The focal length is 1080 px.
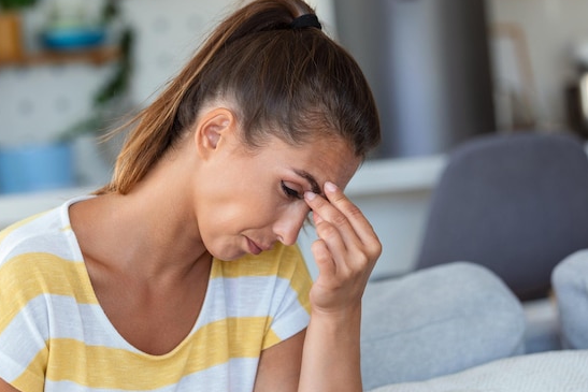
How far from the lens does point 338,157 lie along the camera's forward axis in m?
1.17

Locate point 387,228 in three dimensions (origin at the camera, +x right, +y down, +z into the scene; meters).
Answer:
(0.27, 0.09, 3.06)

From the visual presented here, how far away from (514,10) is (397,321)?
449cm

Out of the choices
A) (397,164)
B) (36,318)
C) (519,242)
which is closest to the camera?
(36,318)

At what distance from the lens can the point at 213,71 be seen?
120 cm

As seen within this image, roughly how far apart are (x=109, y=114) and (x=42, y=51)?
0.46 meters

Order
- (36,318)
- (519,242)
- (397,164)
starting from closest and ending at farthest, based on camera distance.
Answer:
(36,318) < (519,242) < (397,164)

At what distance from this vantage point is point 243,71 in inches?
46.3

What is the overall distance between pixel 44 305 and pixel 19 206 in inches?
62.1

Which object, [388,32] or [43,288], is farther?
[388,32]

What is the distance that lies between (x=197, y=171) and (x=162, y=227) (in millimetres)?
80

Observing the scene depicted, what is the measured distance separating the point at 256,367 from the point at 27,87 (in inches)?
143

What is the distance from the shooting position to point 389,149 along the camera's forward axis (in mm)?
3365

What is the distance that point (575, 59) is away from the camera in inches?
221

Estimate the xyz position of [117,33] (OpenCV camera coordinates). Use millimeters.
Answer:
(-800, -736, 4880)

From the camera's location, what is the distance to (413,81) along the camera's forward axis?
3331 millimetres

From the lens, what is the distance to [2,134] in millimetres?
4690

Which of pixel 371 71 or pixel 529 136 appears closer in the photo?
pixel 529 136

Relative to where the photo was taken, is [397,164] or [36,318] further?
[397,164]

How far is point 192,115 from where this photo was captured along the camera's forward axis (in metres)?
1.21

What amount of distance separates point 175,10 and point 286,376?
383 centimetres

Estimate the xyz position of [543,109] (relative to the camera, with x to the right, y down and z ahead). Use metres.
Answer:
(1.31, -0.46, 5.65)

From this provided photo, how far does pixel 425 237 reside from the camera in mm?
2530
